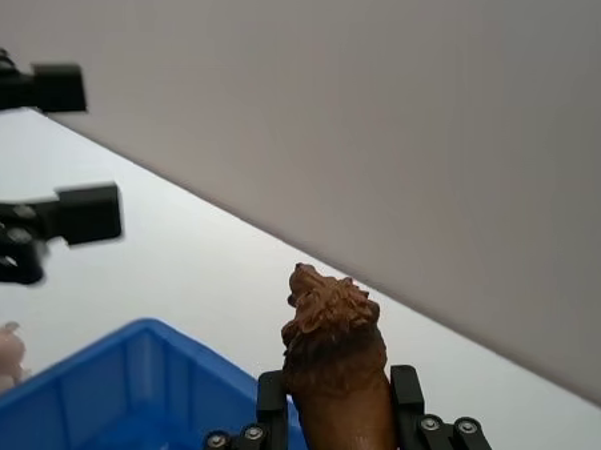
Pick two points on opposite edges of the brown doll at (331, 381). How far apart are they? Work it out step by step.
Real size ≈ 3.0 cm
Edge pixels: (287, 387), (385, 375)
Size in the image = √((385 − 287)² + (387 − 375)²) = 99 px
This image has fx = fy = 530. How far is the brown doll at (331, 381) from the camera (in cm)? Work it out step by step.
Distance from the camera = focal length × real size / size in the image = 530 × 3.0 / 99 = 16.1 cm
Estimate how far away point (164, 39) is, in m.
0.601
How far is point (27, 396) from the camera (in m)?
0.285
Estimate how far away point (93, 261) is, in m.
0.509
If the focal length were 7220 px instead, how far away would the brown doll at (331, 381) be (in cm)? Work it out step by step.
Distance from the camera = focal length × real size / size in the image = 7220 × 3.0 / 99 = 218.8 cm
